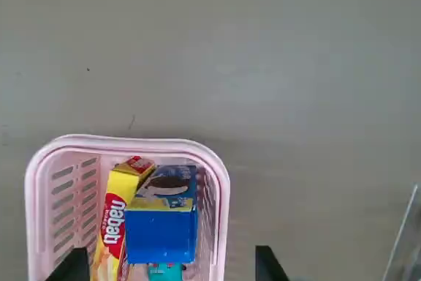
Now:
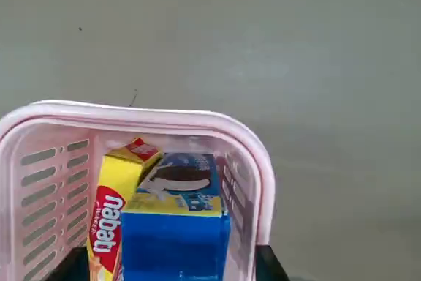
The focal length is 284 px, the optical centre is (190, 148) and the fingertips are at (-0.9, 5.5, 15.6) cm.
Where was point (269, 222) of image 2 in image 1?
[227, 214]
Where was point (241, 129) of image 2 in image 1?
[205, 152]
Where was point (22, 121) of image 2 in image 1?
[53, 150]
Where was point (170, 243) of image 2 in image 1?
[157, 230]
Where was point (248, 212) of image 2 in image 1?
[214, 208]
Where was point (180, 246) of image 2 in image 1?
[164, 232]
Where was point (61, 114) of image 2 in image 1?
[78, 144]
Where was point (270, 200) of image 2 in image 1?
[226, 200]
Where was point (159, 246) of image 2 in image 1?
[150, 232]
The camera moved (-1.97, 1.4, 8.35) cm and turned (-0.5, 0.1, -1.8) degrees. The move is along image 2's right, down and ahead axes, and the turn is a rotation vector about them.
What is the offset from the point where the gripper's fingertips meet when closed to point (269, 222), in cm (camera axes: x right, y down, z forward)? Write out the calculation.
Match in image 1: (227, 214)
Lens distortion: small
Corrected for the turn = (227, 214) rotated by (0.5, -0.1, 1.8) degrees = (224, 212)
Disparity in x = 224 - 269 = -45 px
Pixels from centre = 224 - 190 = 34 px
Depth = (focal length · move right - pixels from centre · move ahead) / disparity = (284 · (-1.97) - 34 · 8.35) / (-45) = (-559.48 - 283.9) / (-45) = -843.38 / (-45) = 18.7 cm
Right of the camera = (x - centre x) · depth / focal length = (269 - 190) · 18.7 / 284 = 5.2 cm
Down from the camera = (y - centre y) · depth / focal length = (222 - 148) · 18.7 / 284 = 4.9 cm
Offset = (right, down, depth) - fingertips = (5.2, 4.9, 18.7) - (-0.9, 5.5, 15.6) = (6.1, -0.6, 3.1) cm
Would the fingertips close on that exact spot? no
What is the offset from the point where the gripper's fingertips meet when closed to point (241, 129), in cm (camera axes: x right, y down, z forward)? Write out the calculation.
Match in image 1: (205, 152)
Lens distortion: small
Corrected for the turn = (205, 152) rotated by (0.5, -0.1, 1.8) degrees = (204, 150)
Disparity in x = 204 - 241 = -37 px
Pixels from centre = 204 - 190 = 14 px
Depth = (focal length · move right - pixels from centre · move ahead) / disparity = (284 · (-1.97) - 14 · 8.35) / (-37) = (-559.48 - 116.9) / (-37) = -676.38 / (-37) = 18.3 cm
Right of the camera = (x - centre x) · depth / focal length = (241 - 190) · 18.3 / 284 = 3.3 cm
Down from the camera = (y - centre y) · depth / focal length = (129 - 148) · 18.3 / 284 = -1.2 cm
Offset = (right, down, depth) - fingertips = (3.3, -1.2, 18.3) - (-0.9, 5.5, 15.6) = (4.2, -6.7, 2.7) cm
Would the fingertips close on that exact spot? no
